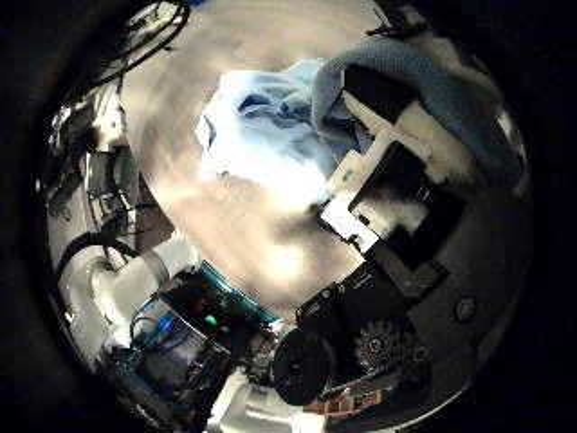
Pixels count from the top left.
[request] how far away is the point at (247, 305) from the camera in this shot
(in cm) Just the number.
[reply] 39.8
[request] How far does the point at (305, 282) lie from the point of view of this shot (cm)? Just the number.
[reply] 21.8
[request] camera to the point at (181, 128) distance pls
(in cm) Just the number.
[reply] 18.3
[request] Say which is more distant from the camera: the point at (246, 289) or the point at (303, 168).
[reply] point at (246, 289)
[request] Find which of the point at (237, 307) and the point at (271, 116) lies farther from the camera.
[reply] point at (237, 307)
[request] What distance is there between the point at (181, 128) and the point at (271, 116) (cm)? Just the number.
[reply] 18.2
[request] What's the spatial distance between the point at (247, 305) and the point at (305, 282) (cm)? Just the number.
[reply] 31.0
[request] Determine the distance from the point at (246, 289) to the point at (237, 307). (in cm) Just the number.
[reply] 24.4
